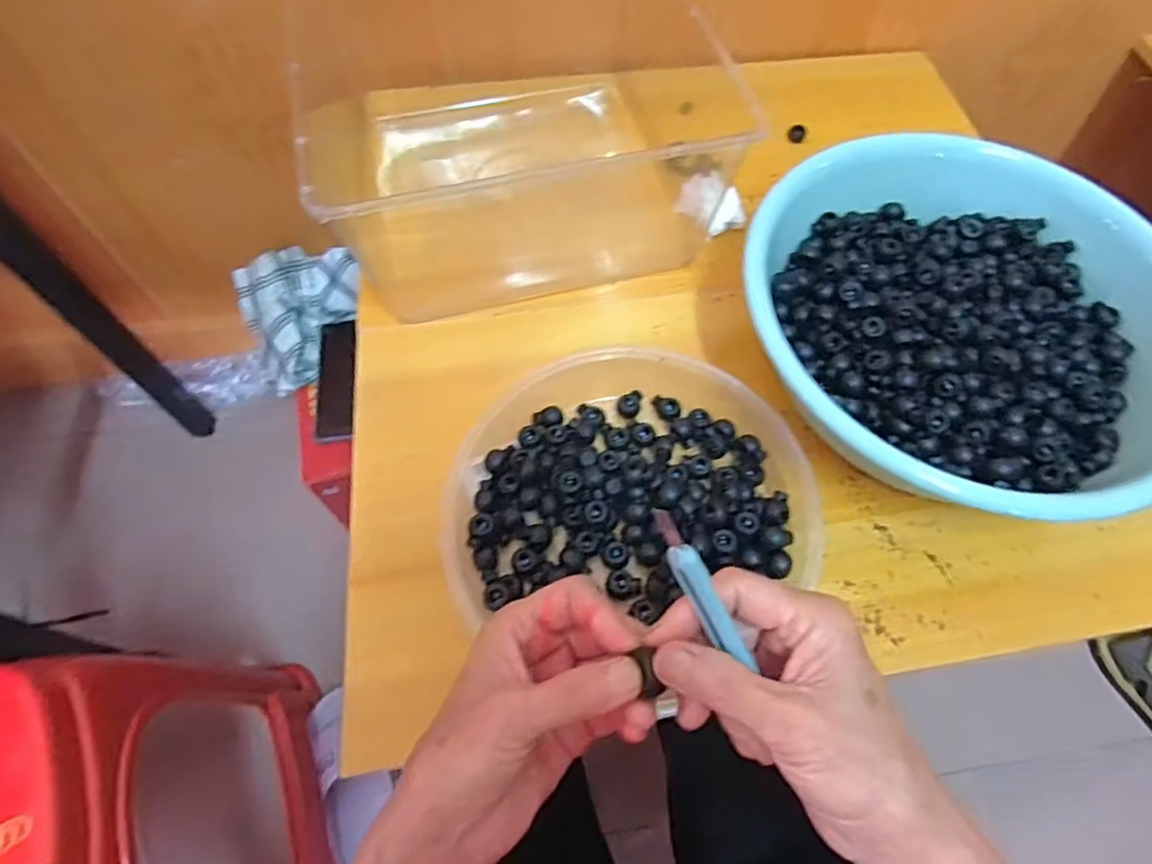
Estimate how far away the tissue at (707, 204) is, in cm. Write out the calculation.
Opposite edges: (685, 180), (741, 228)
True size ≈ 6.3 cm
Size in pixels = √((741 − 685)² + (228 − 180)²) = 74 px
Focal length ≈ 680 px
Distance = focal length × true size ÷ size in pixels = 680 × 6.3 ÷ 74 = 57.9 cm
